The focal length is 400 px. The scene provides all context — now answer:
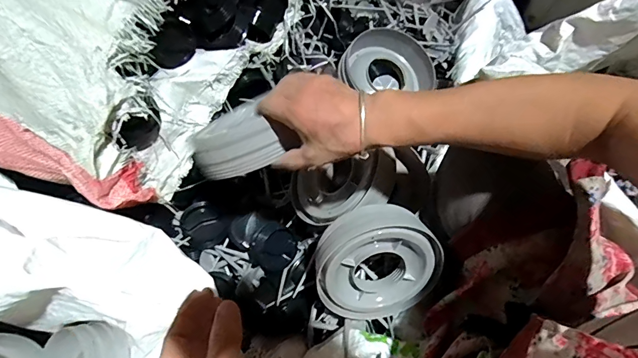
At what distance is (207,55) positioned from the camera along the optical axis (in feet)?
2.00

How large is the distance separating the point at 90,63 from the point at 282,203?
324 mm

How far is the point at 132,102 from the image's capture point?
494 millimetres

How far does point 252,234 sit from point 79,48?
12.89 inches

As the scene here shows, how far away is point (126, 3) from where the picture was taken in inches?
20.10

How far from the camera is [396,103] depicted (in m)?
0.37

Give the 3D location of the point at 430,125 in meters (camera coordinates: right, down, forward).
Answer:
(0.100, -0.048, 0.357)

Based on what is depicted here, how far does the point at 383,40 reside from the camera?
27.87 inches

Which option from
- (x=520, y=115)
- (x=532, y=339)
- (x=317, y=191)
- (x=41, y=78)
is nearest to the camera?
(x=532, y=339)

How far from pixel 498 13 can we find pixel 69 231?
90.1 cm

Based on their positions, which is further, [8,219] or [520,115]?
[8,219]

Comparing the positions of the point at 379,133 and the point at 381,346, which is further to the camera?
the point at 381,346

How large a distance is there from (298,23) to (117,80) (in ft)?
1.13

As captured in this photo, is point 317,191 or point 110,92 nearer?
point 110,92

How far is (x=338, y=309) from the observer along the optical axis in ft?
1.72

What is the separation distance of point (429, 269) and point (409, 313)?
0.317ft

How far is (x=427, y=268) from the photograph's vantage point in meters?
0.51

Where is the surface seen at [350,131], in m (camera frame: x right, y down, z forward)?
(0.029, -0.044, 0.364)

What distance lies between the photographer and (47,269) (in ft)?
1.27

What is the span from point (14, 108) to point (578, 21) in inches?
31.49

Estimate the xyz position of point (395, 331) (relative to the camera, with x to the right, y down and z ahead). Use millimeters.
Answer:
(108, 215, 556)

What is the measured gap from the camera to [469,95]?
13.69 inches

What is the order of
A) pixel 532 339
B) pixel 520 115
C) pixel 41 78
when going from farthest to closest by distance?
pixel 41 78
pixel 520 115
pixel 532 339
